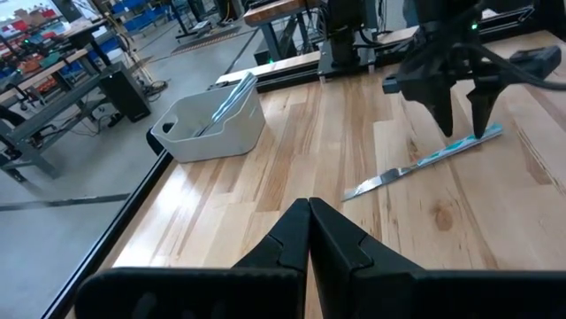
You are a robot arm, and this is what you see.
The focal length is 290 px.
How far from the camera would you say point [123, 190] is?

approx. 235.5 cm

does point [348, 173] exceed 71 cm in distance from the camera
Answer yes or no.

no

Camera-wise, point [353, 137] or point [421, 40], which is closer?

point [421, 40]

